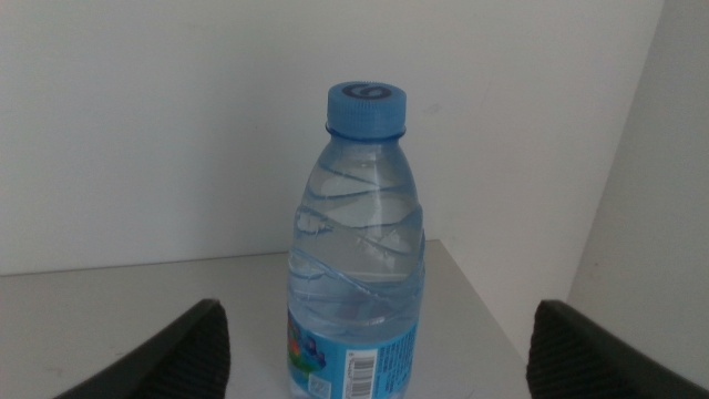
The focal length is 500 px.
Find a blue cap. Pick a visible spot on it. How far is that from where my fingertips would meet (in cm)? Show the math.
Where the fingertips would meet: at (382, 332), depth ≈ 11.9 cm
Blue cap: at (368, 108), depth ≈ 19.4 cm
Ahead = object depth - fingertip depth = 19.4 - 11.9 = 7.5 cm
Right of the fingertips ≈ -0.1 cm
Down from the fingertips ≈ -6.6 cm
Straight-line distance = sqrt(ahead^2 + right^2 + down^2) = sqrt(7.5^2 + (-0.1)^2 + (-6.6)^2) = 10.0 cm
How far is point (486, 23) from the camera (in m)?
0.323
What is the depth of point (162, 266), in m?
0.358
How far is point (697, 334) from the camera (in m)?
0.336
